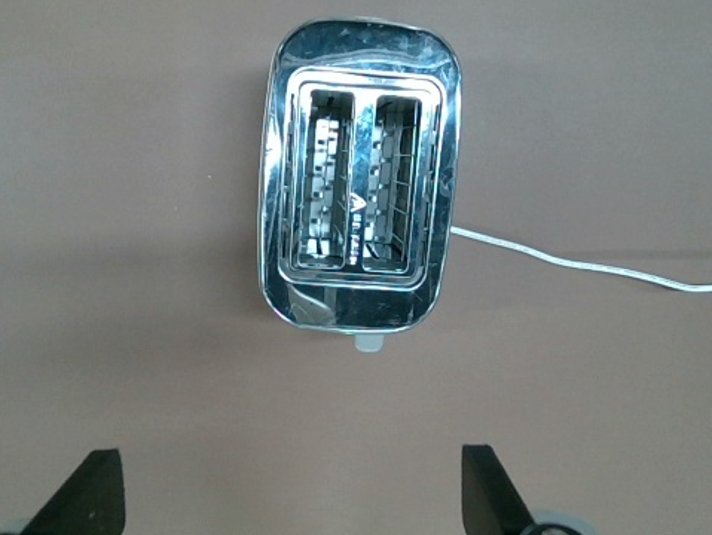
**Question:** What distance separates the toaster at (361, 217) from the camera? Report lengths in cm.
**Answer:** 46.1 centimetres

**Question:** What depth does the camera see point (283, 116) at? Report lengths in cm.
**Answer:** 44.1 centimetres

**Question:** What distance separates point (34, 361) from the camera? Report lengths in cm.
**Answer:** 64.1 centimetres

**Question:** How far away does point (541, 67) sit from the point where this was shot? Report lengths in cm.
**Answer:** 62.7 centimetres

**Question:** Estimate how far from the lens point (278, 140) is. Report lengths in cm.
**Answer:** 44.5 centimetres

**Question:** Along the viewing direction, how far away is point (489, 94)? Report lengths in cm.
**Answer:** 62.8 centimetres

**Question:** What's the distance from my viewpoint to point (468, 335)? Report lengths in cm.
**Answer:** 67.5 centimetres

